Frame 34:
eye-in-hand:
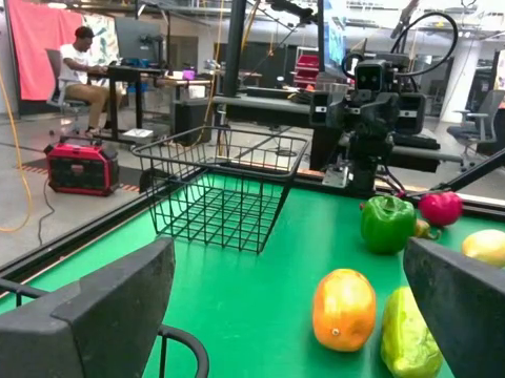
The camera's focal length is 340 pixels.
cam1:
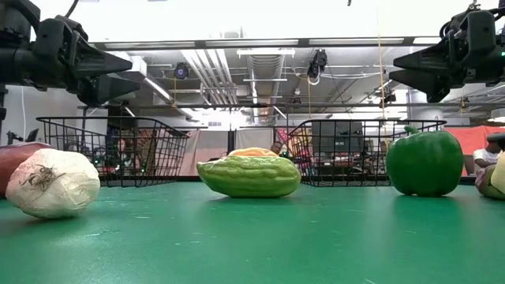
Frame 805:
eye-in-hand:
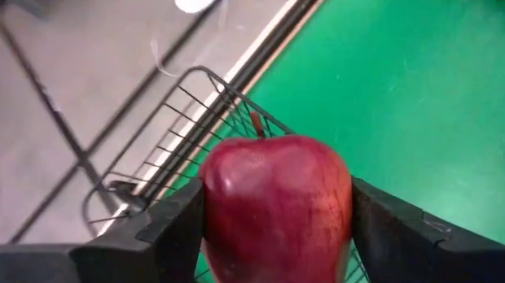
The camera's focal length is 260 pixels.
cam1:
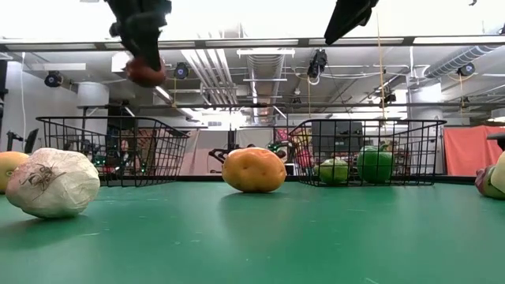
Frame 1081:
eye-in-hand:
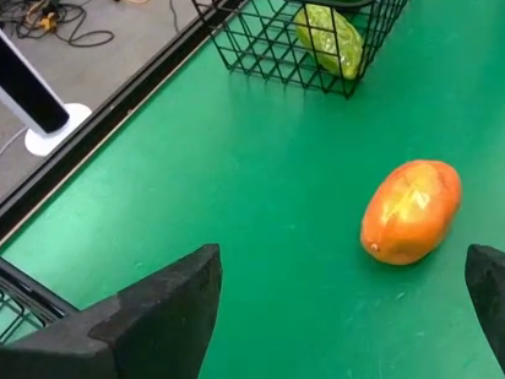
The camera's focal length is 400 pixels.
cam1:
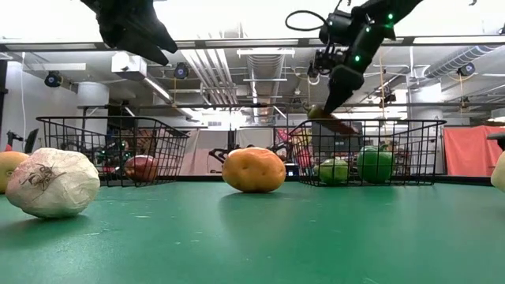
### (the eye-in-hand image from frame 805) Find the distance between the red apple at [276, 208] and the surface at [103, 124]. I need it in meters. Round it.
About 1.8m.

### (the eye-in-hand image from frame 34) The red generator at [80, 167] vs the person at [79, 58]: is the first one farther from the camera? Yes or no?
No.

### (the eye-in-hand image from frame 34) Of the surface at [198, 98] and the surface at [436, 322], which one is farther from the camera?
The surface at [198, 98].

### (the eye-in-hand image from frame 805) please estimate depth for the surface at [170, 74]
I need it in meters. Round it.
About 1.5m.

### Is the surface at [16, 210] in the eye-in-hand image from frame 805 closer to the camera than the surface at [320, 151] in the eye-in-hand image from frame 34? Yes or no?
No.

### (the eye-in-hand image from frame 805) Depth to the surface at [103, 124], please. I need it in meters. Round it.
About 1.6m.

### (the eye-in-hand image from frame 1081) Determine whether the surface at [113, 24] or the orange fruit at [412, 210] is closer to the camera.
The orange fruit at [412, 210].

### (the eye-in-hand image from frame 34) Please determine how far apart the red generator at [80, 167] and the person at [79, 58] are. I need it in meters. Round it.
About 2.4m.

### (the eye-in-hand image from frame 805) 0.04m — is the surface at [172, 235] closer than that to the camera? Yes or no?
No.

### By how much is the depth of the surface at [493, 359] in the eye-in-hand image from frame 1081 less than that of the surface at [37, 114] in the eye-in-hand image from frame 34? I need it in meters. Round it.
5.5m.

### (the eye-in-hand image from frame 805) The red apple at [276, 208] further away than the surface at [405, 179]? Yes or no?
No.

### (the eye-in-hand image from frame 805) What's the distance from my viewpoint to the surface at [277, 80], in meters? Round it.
About 0.4m.

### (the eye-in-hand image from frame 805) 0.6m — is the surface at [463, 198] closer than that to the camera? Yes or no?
Yes.

